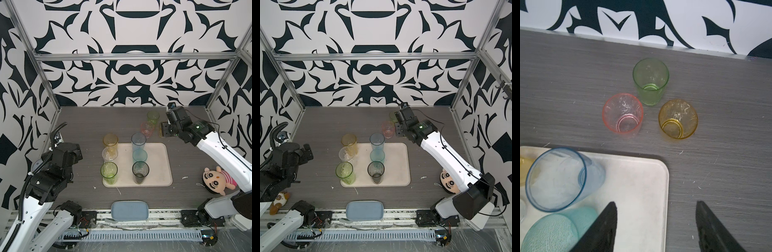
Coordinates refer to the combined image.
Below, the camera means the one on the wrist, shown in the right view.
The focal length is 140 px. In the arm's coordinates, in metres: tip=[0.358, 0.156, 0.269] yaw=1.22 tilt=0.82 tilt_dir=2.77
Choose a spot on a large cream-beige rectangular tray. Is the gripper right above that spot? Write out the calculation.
Large cream-beige rectangular tray: pixel (638, 174)
Spot straight below the gripper: (658, 189)
Error right in the picture ≈ -0.050 m
Error up in the picture ≈ 0.032 m
Picture right, in the arm's axes = (cos(yaw), sin(yaw)) = (cos(1.22), sin(1.22)) = (0.344, 0.939)
Picture up, in the arm's axes = (-sin(yaw), cos(yaw)) = (-0.939, 0.344)
Move = error right × picture right + error up × picture up = -0.050 × (0.344, 0.939) + 0.032 × (-0.939, 0.344) = (-0.047, -0.036) m
Target = tip + move = (0.358, 0.156) + (-0.047, -0.036) = (0.311, 0.120) m
Length of the move = √((-0.047)² + (-0.036)²) = 0.059 m
Lined up (within 0.02 m)? 0.059 ≥ 0.02, so no
